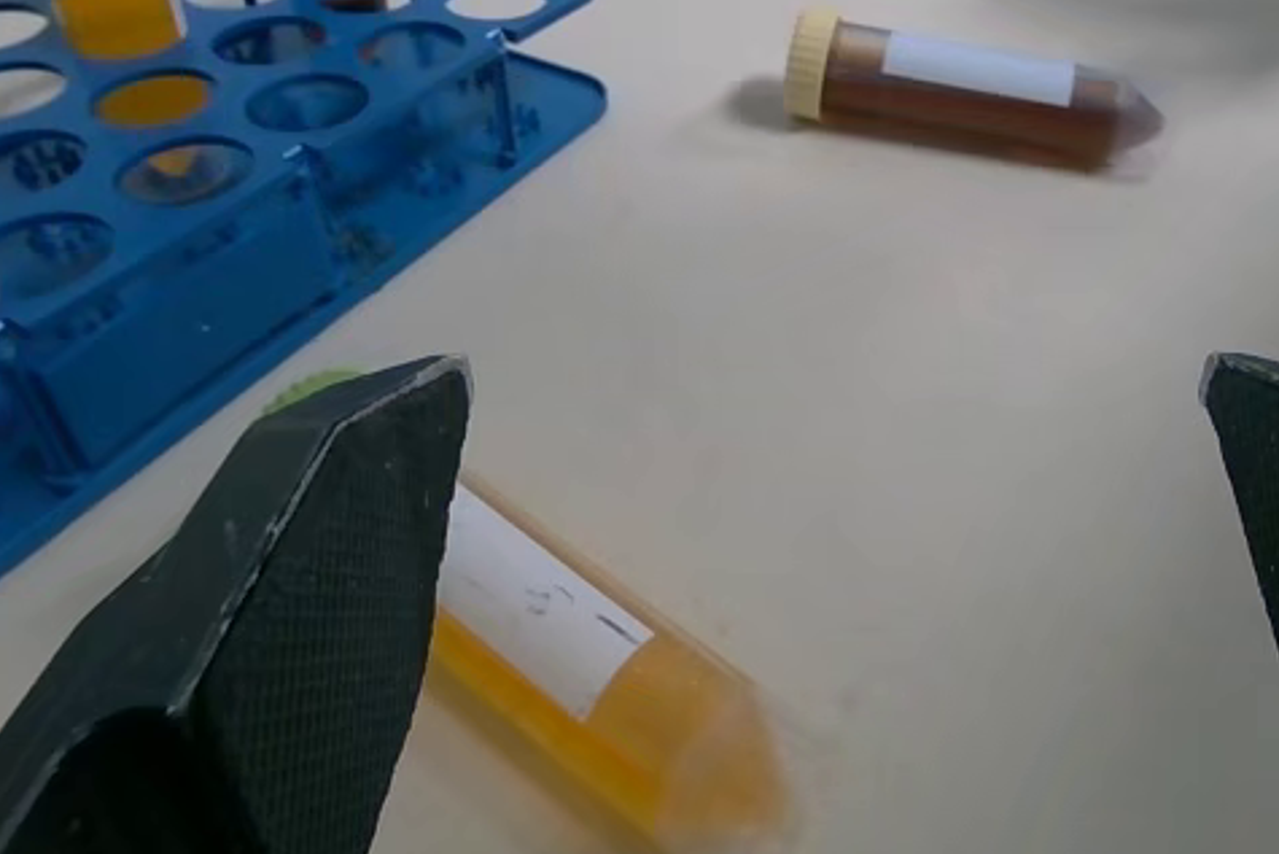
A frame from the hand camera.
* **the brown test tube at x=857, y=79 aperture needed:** 3 cm
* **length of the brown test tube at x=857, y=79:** 11 cm
